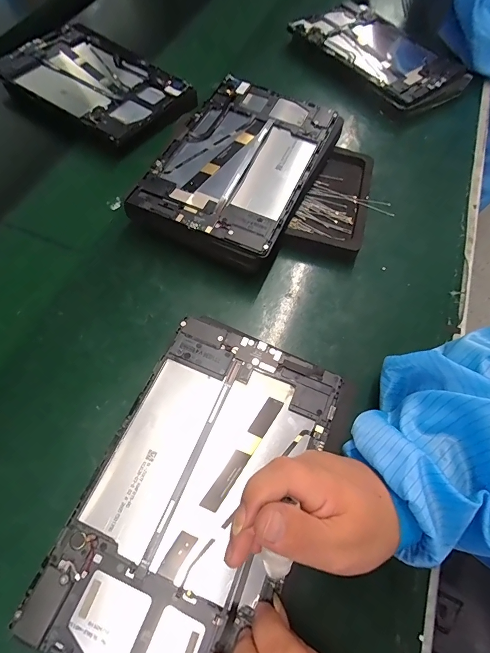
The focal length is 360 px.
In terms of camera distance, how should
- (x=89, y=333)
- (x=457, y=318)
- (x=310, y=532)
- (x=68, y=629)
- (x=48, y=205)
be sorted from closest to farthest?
(x=310, y=532)
(x=68, y=629)
(x=89, y=333)
(x=457, y=318)
(x=48, y=205)

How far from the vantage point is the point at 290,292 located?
369 mm

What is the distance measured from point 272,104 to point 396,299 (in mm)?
281

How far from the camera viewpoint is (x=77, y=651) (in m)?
0.218

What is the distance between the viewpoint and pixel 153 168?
0.370m

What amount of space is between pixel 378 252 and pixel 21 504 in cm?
40.4

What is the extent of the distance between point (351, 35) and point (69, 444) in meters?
0.704

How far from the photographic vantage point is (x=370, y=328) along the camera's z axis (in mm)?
360

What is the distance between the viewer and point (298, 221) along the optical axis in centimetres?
39.1

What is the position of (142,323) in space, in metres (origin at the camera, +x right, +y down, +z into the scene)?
(-0.099, -0.003, 0.346)

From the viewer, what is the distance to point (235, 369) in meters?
0.301

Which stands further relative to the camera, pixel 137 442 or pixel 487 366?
pixel 137 442

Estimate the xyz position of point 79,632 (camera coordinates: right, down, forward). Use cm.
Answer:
(-10.2, 19.0, 22.2)

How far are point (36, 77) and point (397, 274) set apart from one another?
528 mm

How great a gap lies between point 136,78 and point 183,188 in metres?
0.253

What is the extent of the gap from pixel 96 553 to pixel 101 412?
0.106 metres

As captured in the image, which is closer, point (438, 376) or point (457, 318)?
point (438, 376)

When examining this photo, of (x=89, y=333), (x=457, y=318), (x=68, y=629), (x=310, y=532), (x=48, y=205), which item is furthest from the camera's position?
(x=48, y=205)

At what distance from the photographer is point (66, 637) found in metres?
0.219

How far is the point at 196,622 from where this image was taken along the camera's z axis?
0.227 m

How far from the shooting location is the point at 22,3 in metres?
1.041

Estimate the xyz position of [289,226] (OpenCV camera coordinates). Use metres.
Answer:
(0.048, -0.108, 0.388)

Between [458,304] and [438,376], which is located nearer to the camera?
[438,376]
